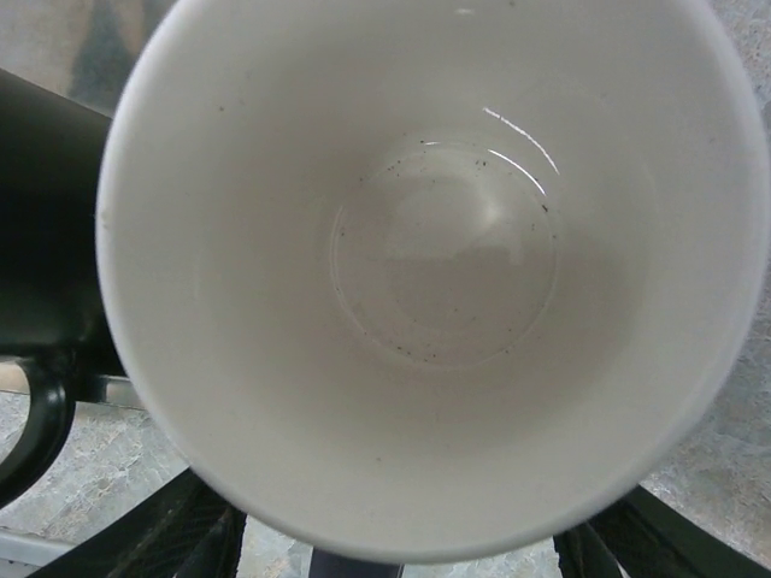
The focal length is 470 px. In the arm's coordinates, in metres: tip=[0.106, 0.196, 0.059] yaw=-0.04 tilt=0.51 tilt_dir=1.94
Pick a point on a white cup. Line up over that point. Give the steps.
White cup: pixel (431, 249)
Going straight down, the gripper lands at: (400, 461)
Offset right in the image ≈ 0.001 m
Offset up in the image ≈ 0.047 m
Image right, in the arm's axes = (cos(yaw), sin(yaw)) = (cos(-0.04), sin(-0.04)) = (0.999, -0.040)
Image up, in the arm's axes = (-sin(yaw), cos(yaw)) = (0.040, 0.999)
Move = offset right × image right + offset up × image up = 0.001 × (0.999, -0.040) + 0.047 × (0.040, 0.999) = (0.003, 0.047) m
Goal = tip + move = (0.106, 0.196) + (0.003, 0.047) = (0.109, 0.243) m
Distance to move = √(0.003² + 0.047²) = 0.047 m
Lined up before moving (within 0.02 m)? 0.047 ≥ 0.02, so no
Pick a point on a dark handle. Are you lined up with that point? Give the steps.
Dark handle: pixel (49, 373)
Going straight down, the gripper lands at: (400, 461)
Offset right in the image ≈ -0.116 m
Offset up in the image ≈ 0.010 m
Image right, in the arm's axes = (cos(yaw), sin(yaw)) = (cos(-0.04), sin(-0.04)) = (0.999, -0.040)
Image up, in the arm's axes = (-sin(yaw), cos(yaw)) = (0.040, 0.999)
Move = offset right × image right + offset up × image up = -0.116 × (0.999, -0.040) + 0.010 × (0.040, 0.999) = (-0.115, 0.015) m
Goal = tip + move = (0.106, 0.196) + (-0.115, 0.015) = (-0.009, 0.211) m
Distance to move = √((-0.115)² + 0.015²) = 0.116 m
Lined up (within 0.02 m)? 0.116 ≥ 0.02, so no
